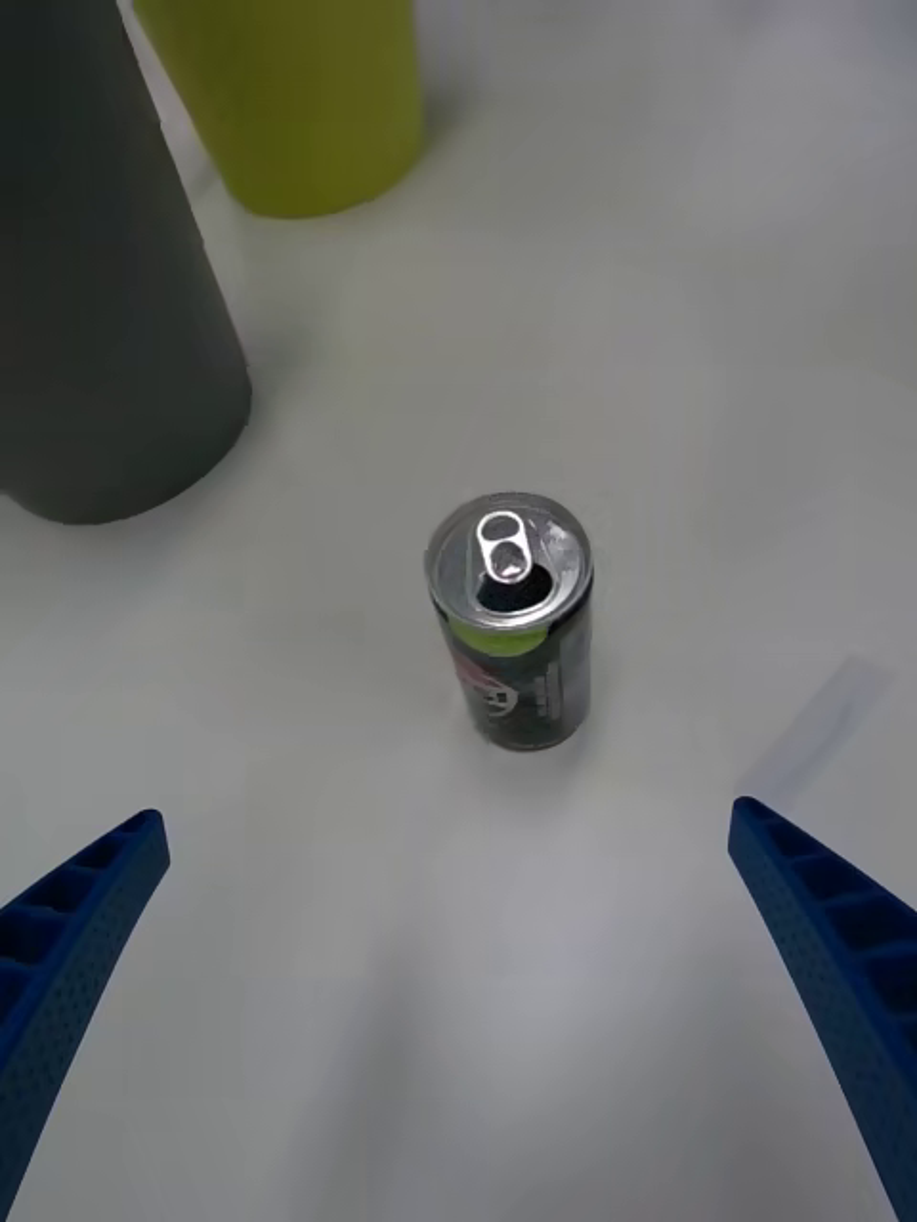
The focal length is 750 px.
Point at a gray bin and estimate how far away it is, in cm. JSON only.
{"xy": [94, 323], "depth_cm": 32.1}
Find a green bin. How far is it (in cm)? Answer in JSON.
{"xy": [304, 94], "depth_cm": 46.0}
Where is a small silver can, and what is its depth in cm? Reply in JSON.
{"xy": [511, 623], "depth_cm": 22.2}
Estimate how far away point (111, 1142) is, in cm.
25.9
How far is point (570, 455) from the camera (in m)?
0.386
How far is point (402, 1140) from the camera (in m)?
0.248
